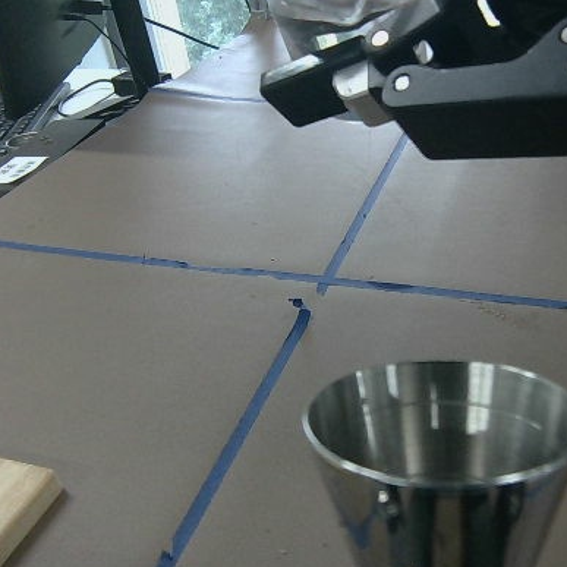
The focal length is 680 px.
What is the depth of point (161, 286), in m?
0.587
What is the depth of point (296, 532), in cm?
38.0
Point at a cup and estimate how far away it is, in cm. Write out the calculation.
Position in the image: (469, 495)
Edge pixels: (331, 496), (560, 496)
Apparent span = 560 - 331 = 229 px
Actual span ≈ 6.9 cm
Distance = focal length * actual span / apparent span = 680 * 6.9 / 229 = 20.5 cm
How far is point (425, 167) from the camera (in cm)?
75.1
